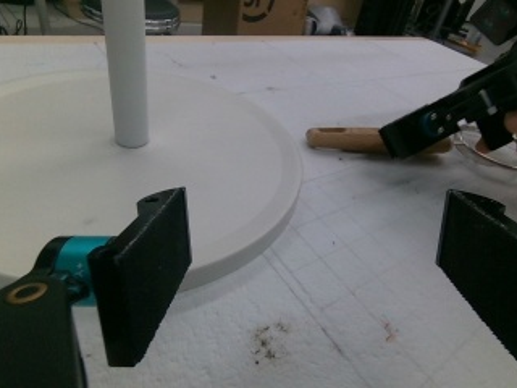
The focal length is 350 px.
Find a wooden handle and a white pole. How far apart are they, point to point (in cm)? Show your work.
Wooden handle: at (346, 139), depth: about 26.7 cm
White pole: at (134, 92), depth: about 18.9 cm
Offset in the image plane: about 12.9 cm
Depth offset = 26.7 - 18.9 = 7.8 cm
Straight-line distance = sqrt(offset in the image plane^2 + depth offset^2) = sqrt(12.9^2 + 7.8^2) = 15.1 cm
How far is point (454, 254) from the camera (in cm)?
9.7
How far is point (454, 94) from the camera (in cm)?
21.4
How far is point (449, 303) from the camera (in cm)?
17.9
